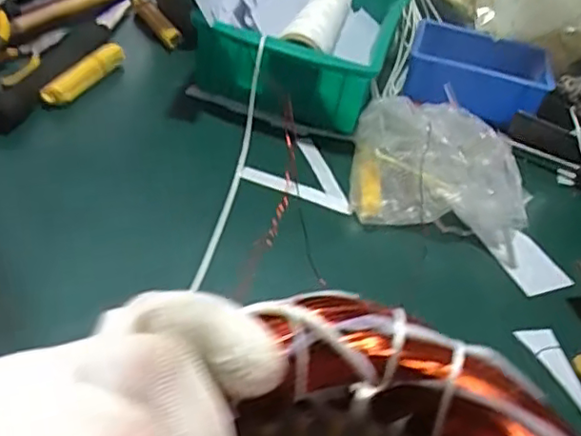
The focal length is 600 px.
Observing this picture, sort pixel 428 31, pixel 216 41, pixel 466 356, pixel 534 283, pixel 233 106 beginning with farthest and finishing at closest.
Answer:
pixel 428 31
pixel 233 106
pixel 216 41
pixel 534 283
pixel 466 356

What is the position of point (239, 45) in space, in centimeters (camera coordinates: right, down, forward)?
(-4.5, -15.1, 52.9)

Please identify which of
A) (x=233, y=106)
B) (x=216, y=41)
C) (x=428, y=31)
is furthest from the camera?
(x=428, y=31)

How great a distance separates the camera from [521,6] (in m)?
0.616

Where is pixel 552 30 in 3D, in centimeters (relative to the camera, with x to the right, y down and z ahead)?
(26.8, -19.1, 61.6)

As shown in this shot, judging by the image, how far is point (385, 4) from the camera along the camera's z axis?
0.679 meters

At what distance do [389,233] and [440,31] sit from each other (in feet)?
0.953

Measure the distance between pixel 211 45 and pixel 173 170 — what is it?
117mm

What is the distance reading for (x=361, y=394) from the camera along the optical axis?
200mm

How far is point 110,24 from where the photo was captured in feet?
2.066

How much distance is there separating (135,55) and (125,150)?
0.141 meters

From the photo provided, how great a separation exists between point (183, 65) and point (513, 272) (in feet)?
1.219

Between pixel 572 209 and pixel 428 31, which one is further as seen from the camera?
pixel 428 31

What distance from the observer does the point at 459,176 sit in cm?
50.1

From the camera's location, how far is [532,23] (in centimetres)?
61.8

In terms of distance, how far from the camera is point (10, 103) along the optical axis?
0.514 metres

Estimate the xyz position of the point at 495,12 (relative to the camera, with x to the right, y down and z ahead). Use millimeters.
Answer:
(215, -215, 632)

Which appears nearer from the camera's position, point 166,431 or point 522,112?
point 166,431

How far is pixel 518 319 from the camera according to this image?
0.429m

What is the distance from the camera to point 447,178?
0.503 meters

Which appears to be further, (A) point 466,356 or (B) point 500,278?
(B) point 500,278

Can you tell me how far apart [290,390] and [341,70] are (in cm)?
39.0

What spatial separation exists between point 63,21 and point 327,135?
0.295 metres
